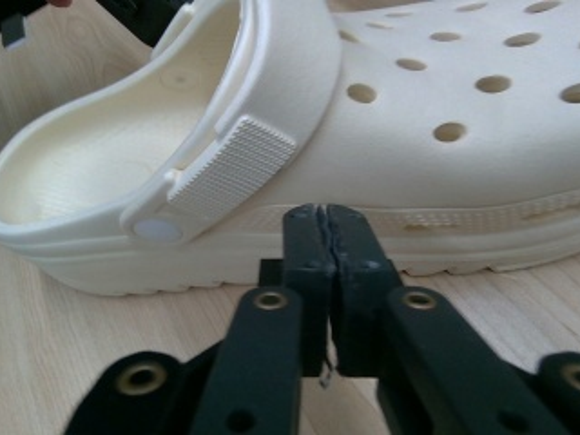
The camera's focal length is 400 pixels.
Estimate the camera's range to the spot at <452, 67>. The camera is 11.6 cm from the spot at <452, 67>.
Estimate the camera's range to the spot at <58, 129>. The camera is 18.3 cm from the spot at <58, 129>.
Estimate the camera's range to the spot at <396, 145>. The camera is 11.3 cm from the spot at <396, 145>.
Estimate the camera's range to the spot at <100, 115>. The camera is 18.4 cm from the spot at <100, 115>.
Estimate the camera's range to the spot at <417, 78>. The camera is 11.0 cm from the spot at <417, 78>.
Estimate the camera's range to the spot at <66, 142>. The camera is 18.6 cm from the spot at <66, 142>.
